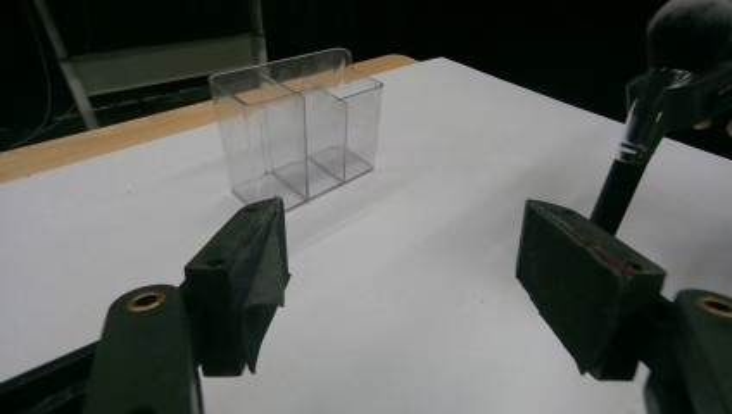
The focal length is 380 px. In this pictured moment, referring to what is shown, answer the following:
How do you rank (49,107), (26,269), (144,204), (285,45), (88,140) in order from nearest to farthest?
(26,269), (144,204), (88,140), (49,107), (285,45)

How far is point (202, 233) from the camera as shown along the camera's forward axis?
0.286 meters

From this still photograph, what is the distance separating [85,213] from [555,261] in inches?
13.39

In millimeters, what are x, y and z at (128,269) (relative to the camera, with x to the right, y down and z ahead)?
(-163, 43, 255)

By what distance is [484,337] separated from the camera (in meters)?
0.237

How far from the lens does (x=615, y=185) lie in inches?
8.36

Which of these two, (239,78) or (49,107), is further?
(49,107)

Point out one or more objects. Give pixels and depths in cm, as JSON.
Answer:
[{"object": "organizer", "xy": [297, 130], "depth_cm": 27.6}, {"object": "brush", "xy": [631, 163], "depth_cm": 20.6}]

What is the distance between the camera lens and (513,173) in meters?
0.390

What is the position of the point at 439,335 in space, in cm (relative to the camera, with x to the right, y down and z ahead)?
(4.6, 8.1, 23.6)

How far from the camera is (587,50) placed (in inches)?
29.60

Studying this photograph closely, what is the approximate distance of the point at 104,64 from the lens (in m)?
1.356

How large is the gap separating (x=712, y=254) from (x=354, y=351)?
316 millimetres

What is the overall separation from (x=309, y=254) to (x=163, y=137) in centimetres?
23.2

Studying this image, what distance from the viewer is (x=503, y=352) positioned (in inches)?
9.03

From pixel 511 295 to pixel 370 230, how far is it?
116 mm

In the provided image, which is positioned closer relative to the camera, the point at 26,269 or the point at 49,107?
the point at 26,269

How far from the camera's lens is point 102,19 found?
128.9 cm
